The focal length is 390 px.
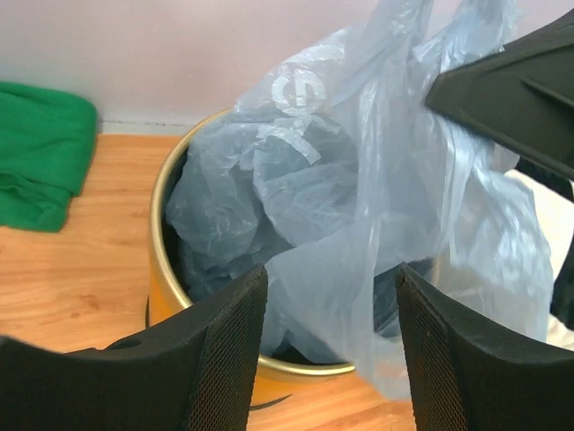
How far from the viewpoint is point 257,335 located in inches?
5.14

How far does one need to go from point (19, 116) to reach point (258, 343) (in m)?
0.497

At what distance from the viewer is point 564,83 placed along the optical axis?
0.434 feet

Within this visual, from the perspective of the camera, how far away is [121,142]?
57.2cm

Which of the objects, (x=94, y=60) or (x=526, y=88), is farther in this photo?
(x=94, y=60)

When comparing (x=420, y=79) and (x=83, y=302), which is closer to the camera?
(x=420, y=79)

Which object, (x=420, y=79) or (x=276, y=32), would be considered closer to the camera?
(x=420, y=79)

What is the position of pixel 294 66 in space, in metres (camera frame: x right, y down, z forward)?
(0.006, -0.106, 0.280)

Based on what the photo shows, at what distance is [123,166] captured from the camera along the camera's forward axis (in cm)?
55.6

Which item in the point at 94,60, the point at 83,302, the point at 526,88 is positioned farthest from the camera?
the point at 94,60

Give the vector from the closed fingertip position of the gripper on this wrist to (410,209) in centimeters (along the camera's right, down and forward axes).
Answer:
(3.4, -2.2, 0.5)

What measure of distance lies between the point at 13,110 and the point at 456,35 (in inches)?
20.61

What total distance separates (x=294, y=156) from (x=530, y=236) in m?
0.141

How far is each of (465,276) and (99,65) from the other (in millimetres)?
523

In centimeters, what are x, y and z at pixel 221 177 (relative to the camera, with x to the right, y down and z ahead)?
(-4.2, -2.5, 25.7)

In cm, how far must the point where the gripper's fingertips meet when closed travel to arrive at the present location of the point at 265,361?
10.7

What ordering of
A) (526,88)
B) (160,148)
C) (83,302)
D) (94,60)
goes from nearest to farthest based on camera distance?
(526,88)
(83,302)
(94,60)
(160,148)

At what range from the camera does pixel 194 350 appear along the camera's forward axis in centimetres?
7.4

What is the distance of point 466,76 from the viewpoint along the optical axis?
130 mm

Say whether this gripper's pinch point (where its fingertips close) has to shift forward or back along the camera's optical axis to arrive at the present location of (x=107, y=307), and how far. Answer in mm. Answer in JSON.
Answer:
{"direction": "forward", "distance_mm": 319}

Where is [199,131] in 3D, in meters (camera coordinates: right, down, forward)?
(-0.061, -0.059, 0.283)

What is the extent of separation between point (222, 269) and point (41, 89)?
40.8 cm

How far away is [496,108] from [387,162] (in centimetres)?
4.5

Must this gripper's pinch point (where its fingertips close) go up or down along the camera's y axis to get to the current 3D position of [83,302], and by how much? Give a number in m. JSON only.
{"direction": "down", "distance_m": 0.078}

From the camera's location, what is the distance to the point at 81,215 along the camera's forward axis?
508 millimetres

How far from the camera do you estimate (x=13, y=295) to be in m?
0.448

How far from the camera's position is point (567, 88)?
13.3cm
